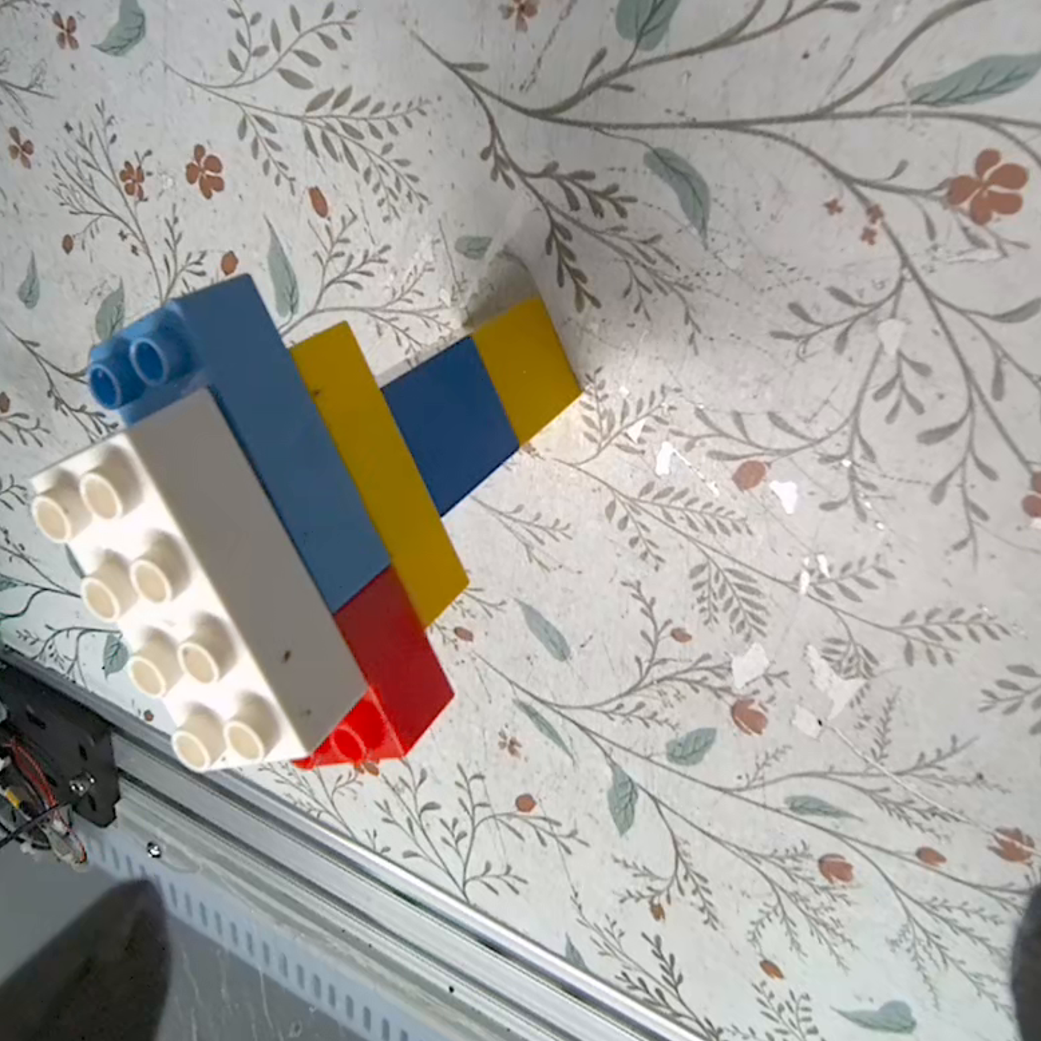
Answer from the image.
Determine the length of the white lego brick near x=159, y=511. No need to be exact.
6 cm

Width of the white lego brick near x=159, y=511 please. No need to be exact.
4 cm

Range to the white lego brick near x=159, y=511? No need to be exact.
16 cm

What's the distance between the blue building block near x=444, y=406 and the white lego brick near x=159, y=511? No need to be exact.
8 cm

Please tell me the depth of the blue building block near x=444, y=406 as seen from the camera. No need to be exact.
22 cm

